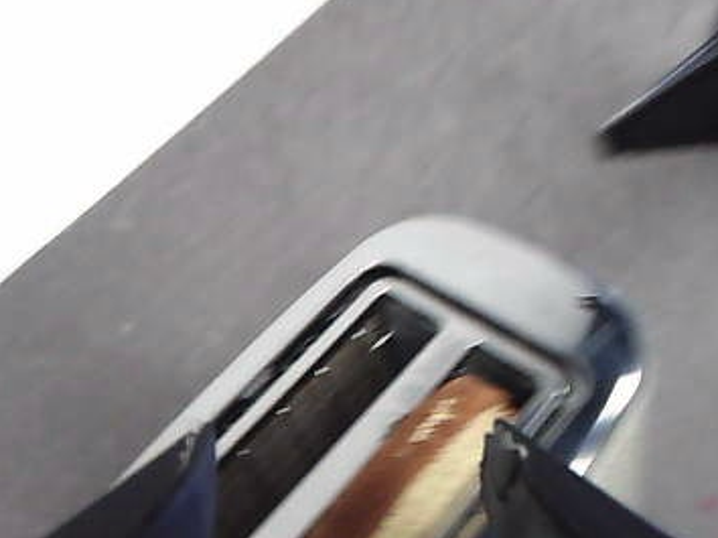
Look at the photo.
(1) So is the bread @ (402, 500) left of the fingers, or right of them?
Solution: right
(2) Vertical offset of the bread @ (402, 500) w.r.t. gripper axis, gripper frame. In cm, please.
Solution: 10.9 down
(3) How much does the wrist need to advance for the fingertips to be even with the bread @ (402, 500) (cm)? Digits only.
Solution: 14.6
